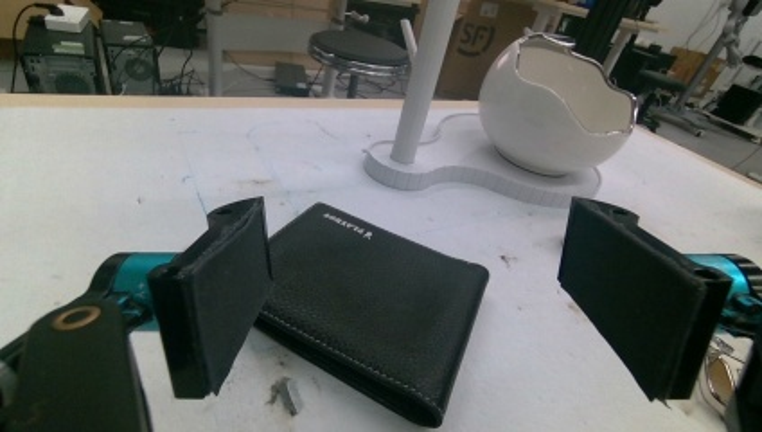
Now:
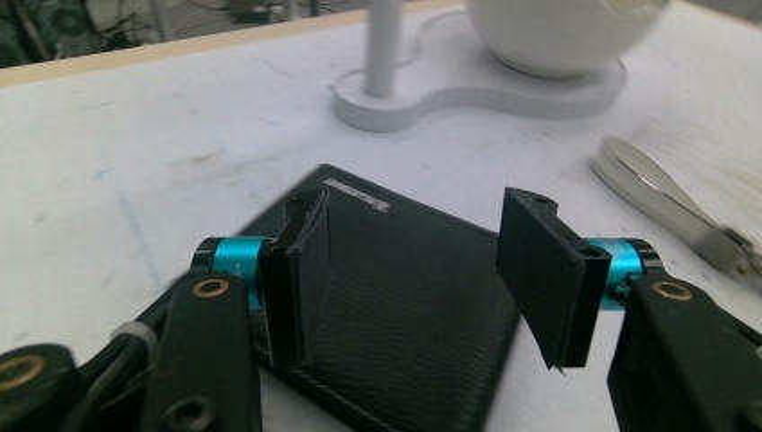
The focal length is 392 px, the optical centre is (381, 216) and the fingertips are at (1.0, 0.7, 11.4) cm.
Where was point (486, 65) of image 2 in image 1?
[489, 156]
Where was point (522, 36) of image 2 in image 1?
[518, 138]
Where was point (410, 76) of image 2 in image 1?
[428, 153]
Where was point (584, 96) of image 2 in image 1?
[564, 191]
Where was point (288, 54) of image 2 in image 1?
[335, 121]
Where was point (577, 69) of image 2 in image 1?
[561, 170]
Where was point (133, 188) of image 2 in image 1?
[209, 192]
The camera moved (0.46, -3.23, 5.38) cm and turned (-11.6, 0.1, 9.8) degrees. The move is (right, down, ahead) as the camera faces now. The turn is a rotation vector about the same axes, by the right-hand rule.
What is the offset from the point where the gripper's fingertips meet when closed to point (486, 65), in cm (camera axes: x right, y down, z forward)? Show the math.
In image 1: (489, 156)
Lens distortion: small
Without the rotation = (489, 156) rotated by (11.6, -0.1, -9.8) degrees = (475, 52)
Disparity in y = 52 - 65 = -13 px
Pixels from centre = 52 - 216 = -164 px
Depth = (focal length · move down - pixels from centre · move ahead) / disparity = (392 · (-3.23) - (-164) · 5.38) / (-13) = (-1266.16 - (-882.32)) / (-13) = -383.84 / (-13) = 29.5 cm
Right of the camera = (x - centre x) · depth / focal length = (486 - 381) · 29.5 / 392 = 7.9 cm
Down from the camera = (y - centre y) · depth / focal length = (65 - 216) · 29.5 / 392 = -11.4 cm
From the fingertips = (right, down, depth) - fingertips = (7.9, -11.4, 29.5) - (1.0, 0.7, 11.4) = (6.9, -12.1, 18.1) cm
Between the fingers? no
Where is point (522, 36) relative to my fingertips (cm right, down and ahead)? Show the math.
In image 1: (518, 138)
Lens distortion: small
Without the rotation = (518, 138) rotated by (11.6, -0.1, -9.8) degrees = (503, 27)
Disparity in x = 503 - 522 = -19 px
Pixels from centre = 503 - 381 = 122 px
Depth = (focal length · move right - pixels from centre · move ahead) / disparity = (392 · 0.46 - 122 · 5.38) / (-19) = (180.32 - 656.36) / (-19) = -476.04 / (-19) = 25.1 cm
Right of the camera = (x - centre x) · depth / focal length = (522 - 381) · 25.1 / 392 = 9.0 cm
Down from the camera = (y - centre y) · depth / focal length = (36 - 216) · 25.1 / 392 = -11.5 cm
From the fingertips = (right, down, depth) - fingertips = (9.0, -11.5, 25.1) - (1.0, 0.7, 11.4) = (8.0, -12.2, 13.7) cm
Between the fingers? no
